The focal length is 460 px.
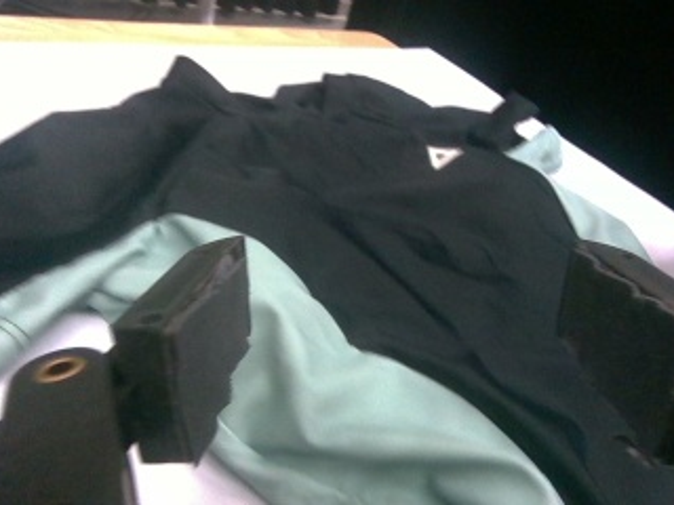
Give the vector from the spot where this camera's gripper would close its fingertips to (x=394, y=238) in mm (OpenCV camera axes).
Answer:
(16, -14, 147)

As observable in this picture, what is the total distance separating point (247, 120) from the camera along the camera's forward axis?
305 millimetres

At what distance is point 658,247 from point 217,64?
400mm

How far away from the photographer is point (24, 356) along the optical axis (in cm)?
17.0

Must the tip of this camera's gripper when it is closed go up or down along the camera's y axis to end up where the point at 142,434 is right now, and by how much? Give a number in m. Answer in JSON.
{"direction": "down", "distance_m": 0.020}

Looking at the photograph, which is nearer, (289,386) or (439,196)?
(289,386)

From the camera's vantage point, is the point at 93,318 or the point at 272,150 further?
the point at 272,150

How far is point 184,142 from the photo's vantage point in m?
0.275

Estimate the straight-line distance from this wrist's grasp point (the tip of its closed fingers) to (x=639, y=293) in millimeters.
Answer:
51

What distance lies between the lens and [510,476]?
167 millimetres

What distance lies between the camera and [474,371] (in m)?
0.203

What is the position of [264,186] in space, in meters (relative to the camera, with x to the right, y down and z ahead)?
(-0.040, -0.037, 0.258)

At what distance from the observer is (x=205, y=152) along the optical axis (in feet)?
0.869

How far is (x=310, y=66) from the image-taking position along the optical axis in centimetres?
44.1

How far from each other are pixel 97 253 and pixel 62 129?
3.98 inches

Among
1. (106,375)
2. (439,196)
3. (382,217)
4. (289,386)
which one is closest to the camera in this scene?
(106,375)

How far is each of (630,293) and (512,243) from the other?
0.743 ft

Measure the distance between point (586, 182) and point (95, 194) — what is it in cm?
40.5

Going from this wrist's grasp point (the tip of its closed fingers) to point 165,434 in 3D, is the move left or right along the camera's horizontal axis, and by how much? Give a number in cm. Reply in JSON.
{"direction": "left", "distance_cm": 4.2}

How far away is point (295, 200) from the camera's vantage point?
25.9cm

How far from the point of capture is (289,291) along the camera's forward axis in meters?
0.196

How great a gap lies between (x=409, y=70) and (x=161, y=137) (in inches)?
12.77

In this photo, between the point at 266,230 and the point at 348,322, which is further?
the point at 266,230

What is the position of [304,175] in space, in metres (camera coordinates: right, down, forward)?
(-0.020, -0.048, 0.284)

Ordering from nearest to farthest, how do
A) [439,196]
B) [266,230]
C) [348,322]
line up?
[348,322], [266,230], [439,196]

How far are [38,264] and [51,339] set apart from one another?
3.9cm

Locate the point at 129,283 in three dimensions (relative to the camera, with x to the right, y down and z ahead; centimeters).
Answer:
(-8.2, 1.2, 18.6)
